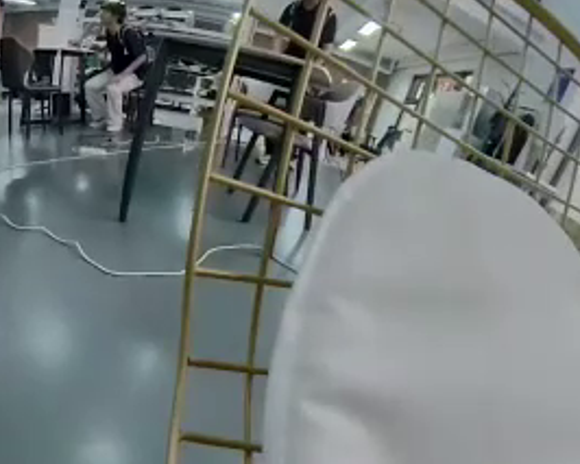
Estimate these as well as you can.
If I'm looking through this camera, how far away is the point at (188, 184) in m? Approx. 1.92 m.
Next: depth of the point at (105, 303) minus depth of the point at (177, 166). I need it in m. Approx. -1.40 m.
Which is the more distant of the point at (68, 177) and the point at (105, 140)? The point at (105, 140).
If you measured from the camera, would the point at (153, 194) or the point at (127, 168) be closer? The point at (127, 168).
